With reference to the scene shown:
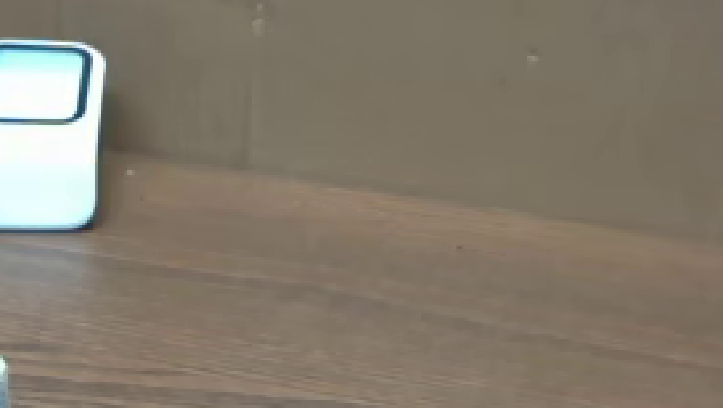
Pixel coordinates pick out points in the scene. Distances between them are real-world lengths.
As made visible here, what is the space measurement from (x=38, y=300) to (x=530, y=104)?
0.347 meters

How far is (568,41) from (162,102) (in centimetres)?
29.5

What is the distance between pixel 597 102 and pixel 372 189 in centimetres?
17.1

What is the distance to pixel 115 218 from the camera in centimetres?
55.7

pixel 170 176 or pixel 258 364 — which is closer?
pixel 258 364

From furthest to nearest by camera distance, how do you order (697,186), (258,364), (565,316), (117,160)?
(117,160) > (697,186) > (565,316) > (258,364)

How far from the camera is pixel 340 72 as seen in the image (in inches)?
24.10

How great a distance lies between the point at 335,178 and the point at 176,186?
4.62 inches

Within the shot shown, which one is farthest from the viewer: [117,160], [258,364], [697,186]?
[117,160]

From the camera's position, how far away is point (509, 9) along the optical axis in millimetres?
578

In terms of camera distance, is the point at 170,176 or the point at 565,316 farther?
the point at 170,176

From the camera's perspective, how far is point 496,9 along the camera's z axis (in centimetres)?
57.9

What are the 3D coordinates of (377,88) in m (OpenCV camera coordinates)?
(0.011, -0.082, 0.613)

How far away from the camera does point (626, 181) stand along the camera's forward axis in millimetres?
611

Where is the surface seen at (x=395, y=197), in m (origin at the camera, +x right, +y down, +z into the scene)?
(0.025, -0.005, 0.637)

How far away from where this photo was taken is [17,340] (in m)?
0.424

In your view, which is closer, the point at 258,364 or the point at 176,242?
the point at 258,364

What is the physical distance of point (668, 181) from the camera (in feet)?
1.992

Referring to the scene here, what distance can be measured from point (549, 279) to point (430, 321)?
0.102 meters

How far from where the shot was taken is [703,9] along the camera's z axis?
56.1cm

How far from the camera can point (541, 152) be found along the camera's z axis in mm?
613

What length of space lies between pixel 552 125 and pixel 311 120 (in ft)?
0.562

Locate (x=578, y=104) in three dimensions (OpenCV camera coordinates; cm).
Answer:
(14.8, -6.8, 59.6)
